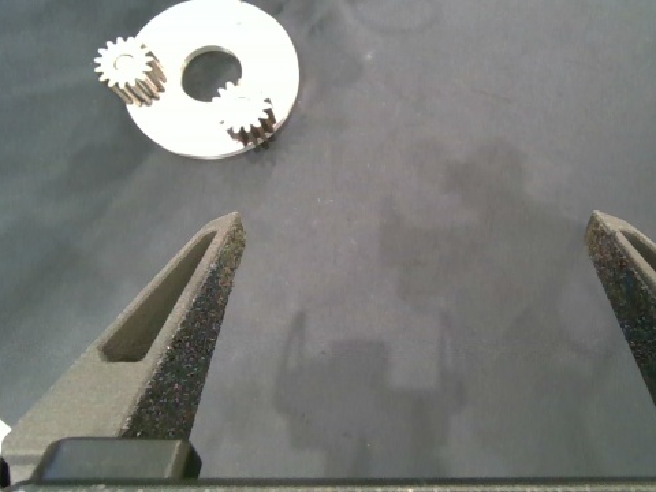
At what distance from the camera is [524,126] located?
0.344 meters

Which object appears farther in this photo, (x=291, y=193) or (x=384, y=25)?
(x=384, y=25)

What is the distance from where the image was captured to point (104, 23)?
38.8 cm

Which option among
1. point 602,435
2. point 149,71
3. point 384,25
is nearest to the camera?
point 602,435

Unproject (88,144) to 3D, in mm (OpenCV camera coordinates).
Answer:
(-187, -80, 368)

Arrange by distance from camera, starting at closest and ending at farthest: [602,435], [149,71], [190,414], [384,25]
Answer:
[190,414] < [602,435] < [149,71] < [384,25]

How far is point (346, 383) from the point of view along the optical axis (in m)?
0.317

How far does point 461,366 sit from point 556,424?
79mm

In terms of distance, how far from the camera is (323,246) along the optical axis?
0.338m

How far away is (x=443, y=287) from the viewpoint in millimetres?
325

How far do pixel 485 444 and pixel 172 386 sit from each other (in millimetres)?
282

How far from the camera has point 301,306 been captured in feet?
1.084

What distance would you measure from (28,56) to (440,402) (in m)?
0.427

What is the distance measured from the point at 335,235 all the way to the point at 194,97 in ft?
0.528

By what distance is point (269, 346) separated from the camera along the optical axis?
327 mm

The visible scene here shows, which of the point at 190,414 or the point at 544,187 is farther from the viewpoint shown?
the point at 544,187

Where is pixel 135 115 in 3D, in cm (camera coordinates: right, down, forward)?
(-14.8, -10.2, 36.1)

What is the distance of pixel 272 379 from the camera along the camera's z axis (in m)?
0.322

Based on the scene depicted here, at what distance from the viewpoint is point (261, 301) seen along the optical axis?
333 millimetres

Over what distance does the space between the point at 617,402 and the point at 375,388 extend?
0.576 ft

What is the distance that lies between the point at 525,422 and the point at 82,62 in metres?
0.446

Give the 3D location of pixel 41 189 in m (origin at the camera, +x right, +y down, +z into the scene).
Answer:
(-0.219, -0.044, 0.364)

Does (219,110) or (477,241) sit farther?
(219,110)
